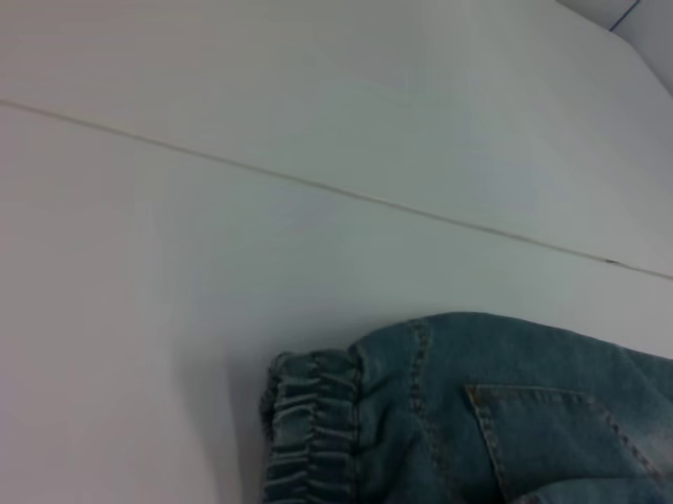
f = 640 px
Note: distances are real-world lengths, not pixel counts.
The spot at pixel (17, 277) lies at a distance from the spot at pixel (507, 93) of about 0.517 metres.
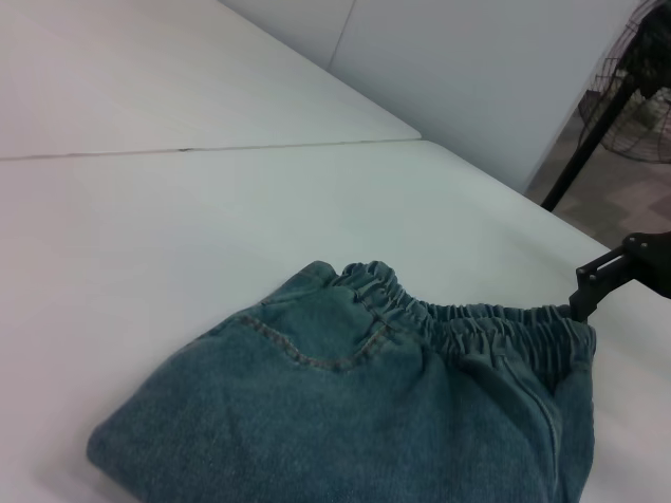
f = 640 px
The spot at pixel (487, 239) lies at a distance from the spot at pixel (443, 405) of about 0.333 metres.
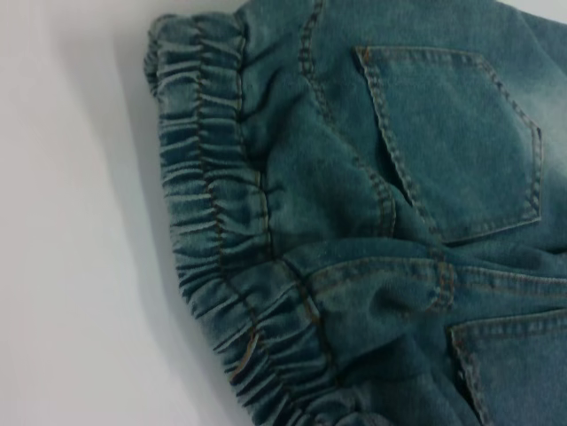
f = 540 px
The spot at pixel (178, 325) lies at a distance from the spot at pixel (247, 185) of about 0.064 metres.
